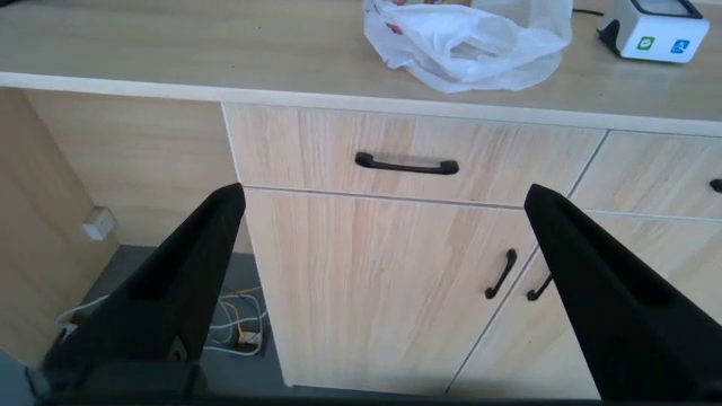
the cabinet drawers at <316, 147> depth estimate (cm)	46.0
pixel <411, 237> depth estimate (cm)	57.0
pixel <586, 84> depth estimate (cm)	46.2
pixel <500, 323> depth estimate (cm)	73.8
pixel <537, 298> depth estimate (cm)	64.6
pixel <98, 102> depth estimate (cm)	97.3
